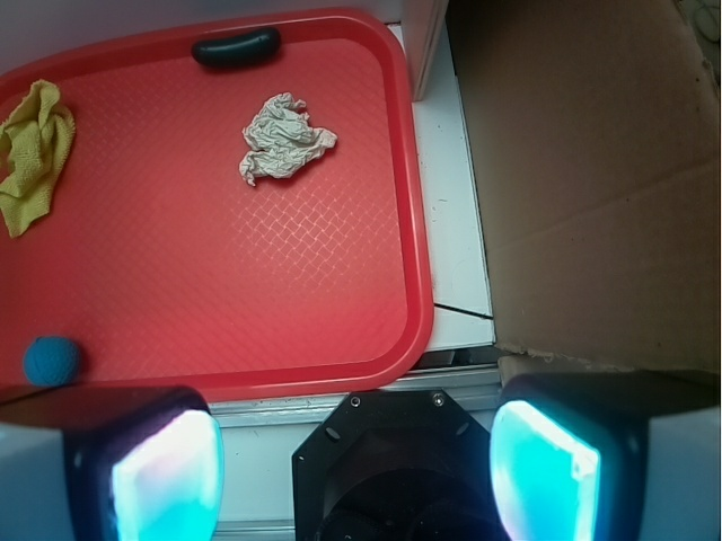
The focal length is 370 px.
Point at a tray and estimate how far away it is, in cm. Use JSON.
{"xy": [226, 283], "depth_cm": 29.1}
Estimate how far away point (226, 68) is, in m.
0.30
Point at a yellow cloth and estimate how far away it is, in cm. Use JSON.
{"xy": [35, 152], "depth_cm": 28.5}
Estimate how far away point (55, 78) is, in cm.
30.6
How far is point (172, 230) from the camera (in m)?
0.29
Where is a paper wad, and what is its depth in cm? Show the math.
Pixel: (282, 139)
Edge pixels: (244, 178), (308, 116)
Apparent span = √((308 - 244)² + (178 - 116)²) = 89 px
Actual span ≈ 7.0 cm
Distance = focal length × actual span / apparent span = 370 × 7.0 / 89 = 29.1 cm
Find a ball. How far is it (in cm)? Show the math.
Pixel: (51, 361)
Edge pixels: (23, 361), (80, 361)
Apparent span = 80 - 23 = 57 px
Actual span ≈ 4.2 cm
Distance = focal length × actual span / apparent span = 370 × 4.2 / 57 = 27.3 cm
